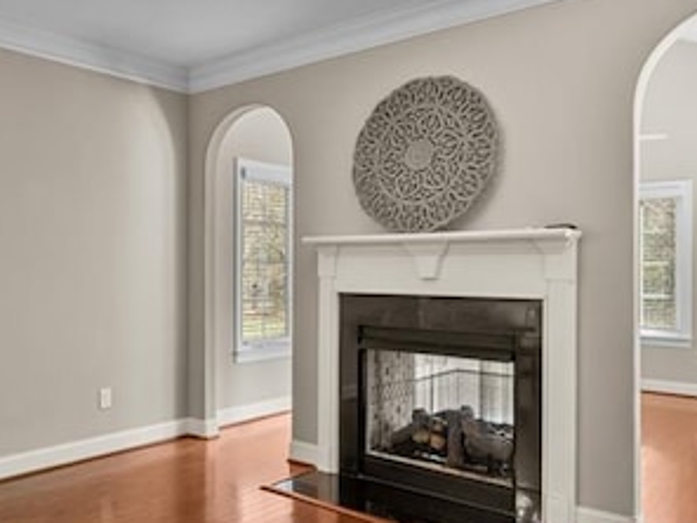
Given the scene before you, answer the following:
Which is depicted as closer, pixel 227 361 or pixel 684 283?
pixel 227 361

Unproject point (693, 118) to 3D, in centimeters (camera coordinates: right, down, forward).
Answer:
(332, -139, 745)

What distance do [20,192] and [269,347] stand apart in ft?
8.09

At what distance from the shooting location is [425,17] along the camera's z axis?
4.13 m

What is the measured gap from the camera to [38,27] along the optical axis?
4215 millimetres

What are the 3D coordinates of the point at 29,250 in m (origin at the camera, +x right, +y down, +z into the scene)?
(-2.00, -0.07, 4.24)

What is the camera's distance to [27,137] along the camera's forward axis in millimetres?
4227

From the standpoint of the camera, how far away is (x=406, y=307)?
13.5ft

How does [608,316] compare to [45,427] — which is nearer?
[608,316]

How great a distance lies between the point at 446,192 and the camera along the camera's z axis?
402cm

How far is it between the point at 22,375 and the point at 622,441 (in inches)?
133

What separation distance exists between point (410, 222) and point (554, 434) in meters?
1.35

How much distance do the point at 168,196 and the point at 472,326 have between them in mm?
2486

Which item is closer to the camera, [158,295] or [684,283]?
[158,295]

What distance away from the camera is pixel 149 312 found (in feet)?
16.4

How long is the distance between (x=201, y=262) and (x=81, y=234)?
38.9 inches

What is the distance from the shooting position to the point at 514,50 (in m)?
3.87

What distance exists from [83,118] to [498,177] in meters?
2.68

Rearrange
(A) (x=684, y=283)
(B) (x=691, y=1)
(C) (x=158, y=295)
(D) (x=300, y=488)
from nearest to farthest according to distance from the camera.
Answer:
1. (B) (x=691, y=1)
2. (D) (x=300, y=488)
3. (C) (x=158, y=295)
4. (A) (x=684, y=283)

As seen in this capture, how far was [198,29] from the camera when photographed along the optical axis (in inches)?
173

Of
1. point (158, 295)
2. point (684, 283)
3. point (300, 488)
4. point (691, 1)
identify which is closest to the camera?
point (691, 1)

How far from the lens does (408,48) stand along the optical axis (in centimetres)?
422

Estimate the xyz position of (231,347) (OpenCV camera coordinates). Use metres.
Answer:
(-0.93, 0.68, 5.51)
